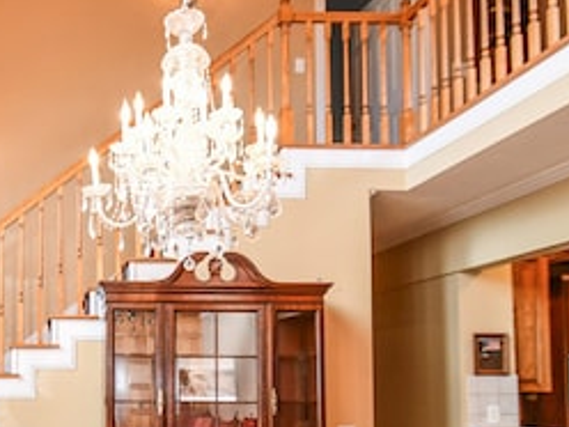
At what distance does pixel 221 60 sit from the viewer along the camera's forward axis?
4.96m

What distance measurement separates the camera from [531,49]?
386 centimetres

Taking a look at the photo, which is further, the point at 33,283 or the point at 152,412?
the point at 33,283

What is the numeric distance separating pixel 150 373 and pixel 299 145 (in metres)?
1.73

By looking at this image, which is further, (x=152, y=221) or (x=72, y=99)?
(x=72, y=99)

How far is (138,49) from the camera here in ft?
21.5

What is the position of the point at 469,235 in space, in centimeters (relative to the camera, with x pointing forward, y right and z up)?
(577, 125, -18)

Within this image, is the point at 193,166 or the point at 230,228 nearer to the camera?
the point at 193,166

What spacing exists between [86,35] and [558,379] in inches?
186

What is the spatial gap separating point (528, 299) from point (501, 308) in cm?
23

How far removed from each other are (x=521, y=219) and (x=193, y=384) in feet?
7.83

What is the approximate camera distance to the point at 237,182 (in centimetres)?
310

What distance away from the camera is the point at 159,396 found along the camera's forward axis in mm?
4003

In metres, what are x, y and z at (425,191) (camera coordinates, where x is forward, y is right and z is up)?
(5.04, 0.83, 0.11)

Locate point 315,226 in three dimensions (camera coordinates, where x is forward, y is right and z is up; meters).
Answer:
(4.83, 0.17, -0.09)

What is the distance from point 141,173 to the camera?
265cm

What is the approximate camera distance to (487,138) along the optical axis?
4.16 meters

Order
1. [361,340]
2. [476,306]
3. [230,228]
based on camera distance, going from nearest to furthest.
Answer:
[230,228]
[361,340]
[476,306]

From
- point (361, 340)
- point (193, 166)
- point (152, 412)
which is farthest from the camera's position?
point (361, 340)

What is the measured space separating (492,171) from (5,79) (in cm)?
388

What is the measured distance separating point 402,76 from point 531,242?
4.26ft

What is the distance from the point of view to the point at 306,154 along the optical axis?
4885mm

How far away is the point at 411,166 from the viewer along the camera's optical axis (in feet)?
16.2
